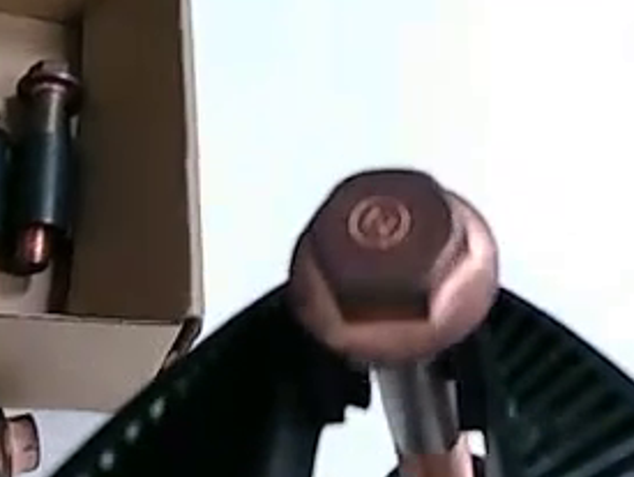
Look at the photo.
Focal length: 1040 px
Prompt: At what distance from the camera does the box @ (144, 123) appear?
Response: 0.330 meters

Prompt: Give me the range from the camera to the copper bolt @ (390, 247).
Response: 0.113 meters

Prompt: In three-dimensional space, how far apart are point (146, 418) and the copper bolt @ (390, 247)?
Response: 0.030 meters

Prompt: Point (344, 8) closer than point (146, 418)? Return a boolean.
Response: false

